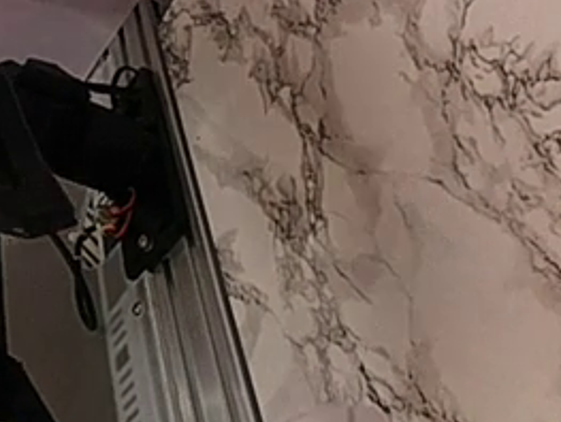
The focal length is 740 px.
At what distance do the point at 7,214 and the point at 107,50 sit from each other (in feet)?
1.981

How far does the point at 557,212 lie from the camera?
282 mm

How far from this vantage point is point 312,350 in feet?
1.204

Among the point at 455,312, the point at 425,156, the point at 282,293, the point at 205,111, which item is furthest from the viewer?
the point at 205,111

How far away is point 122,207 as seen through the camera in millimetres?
505

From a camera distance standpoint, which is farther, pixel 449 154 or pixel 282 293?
pixel 282 293

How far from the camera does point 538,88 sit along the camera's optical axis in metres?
0.306

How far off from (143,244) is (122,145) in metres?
0.077

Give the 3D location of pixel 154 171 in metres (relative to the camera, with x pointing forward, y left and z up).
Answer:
(0.538, 0.093, 0.029)

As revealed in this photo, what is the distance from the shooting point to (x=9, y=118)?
0.194m

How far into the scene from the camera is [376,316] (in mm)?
341

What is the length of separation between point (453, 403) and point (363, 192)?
124mm

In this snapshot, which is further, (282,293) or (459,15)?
(282,293)

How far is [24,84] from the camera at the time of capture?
0.470 m

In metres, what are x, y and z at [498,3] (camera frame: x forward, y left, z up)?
(0.340, -0.107, 0.101)

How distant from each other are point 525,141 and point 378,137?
3.62 inches

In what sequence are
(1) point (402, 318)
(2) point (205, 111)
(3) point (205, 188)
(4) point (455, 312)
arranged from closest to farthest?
(4) point (455, 312) → (1) point (402, 318) → (3) point (205, 188) → (2) point (205, 111)

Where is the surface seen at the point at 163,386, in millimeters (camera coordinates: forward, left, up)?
(450, 73, -111)

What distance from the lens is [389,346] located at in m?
0.328

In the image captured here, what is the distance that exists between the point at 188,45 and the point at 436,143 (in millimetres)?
303

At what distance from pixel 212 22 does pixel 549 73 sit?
0.326m

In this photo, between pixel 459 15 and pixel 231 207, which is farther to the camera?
pixel 231 207

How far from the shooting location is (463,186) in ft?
1.062
